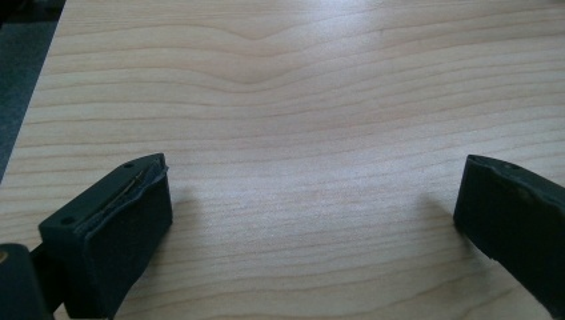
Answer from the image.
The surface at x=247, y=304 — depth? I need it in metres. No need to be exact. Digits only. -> 0.09
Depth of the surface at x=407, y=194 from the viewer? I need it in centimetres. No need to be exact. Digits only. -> 10
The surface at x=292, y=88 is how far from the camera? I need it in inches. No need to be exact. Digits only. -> 5
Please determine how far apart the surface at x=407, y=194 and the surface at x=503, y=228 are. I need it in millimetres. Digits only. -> 33
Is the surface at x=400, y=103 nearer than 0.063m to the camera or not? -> No.
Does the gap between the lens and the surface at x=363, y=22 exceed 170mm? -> No.
